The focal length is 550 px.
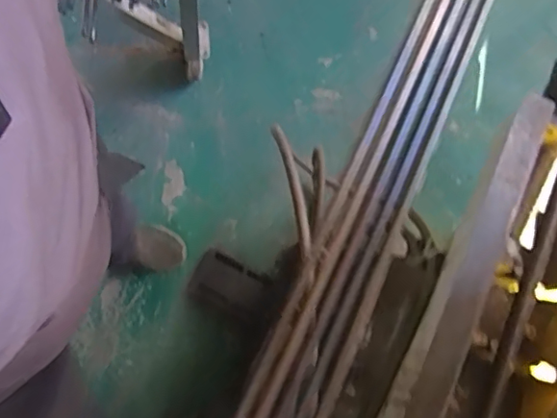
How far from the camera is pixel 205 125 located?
1.509 meters

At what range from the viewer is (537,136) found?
0.942 meters

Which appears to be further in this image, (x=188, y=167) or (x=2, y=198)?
(x=188, y=167)

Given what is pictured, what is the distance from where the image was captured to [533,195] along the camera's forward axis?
1.032 m

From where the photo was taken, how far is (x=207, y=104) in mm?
1525

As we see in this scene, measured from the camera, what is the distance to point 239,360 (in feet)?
4.507

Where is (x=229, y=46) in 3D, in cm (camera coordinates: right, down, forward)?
(-14.3, -47.2, 157.0)

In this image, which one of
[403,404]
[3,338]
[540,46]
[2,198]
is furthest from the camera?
[540,46]

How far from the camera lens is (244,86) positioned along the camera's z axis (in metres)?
1.556

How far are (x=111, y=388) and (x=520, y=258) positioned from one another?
93.9 centimetres

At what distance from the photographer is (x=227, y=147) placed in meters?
1.506

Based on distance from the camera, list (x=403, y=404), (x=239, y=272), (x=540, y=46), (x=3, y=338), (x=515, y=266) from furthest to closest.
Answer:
(x=540, y=46)
(x=239, y=272)
(x=515, y=266)
(x=403, y=404)
(x=3, y=338)

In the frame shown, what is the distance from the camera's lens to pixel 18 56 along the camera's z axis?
25.3 cm

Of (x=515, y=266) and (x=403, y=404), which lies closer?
(x=403, y=404)

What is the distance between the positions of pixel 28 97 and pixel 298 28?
141.8cm

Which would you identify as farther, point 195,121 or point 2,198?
point 195,121

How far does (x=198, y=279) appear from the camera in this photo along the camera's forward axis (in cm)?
142.6

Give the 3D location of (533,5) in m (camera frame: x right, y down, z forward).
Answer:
(0.790, -0.636, 1.745)

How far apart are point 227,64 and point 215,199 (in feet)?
1.302

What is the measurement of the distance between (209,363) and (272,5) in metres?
1.024

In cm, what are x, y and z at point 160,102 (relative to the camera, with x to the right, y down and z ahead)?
(-32.9, -29.7, 149.7)

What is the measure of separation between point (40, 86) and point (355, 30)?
1.427m

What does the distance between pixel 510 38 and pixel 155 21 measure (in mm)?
1165
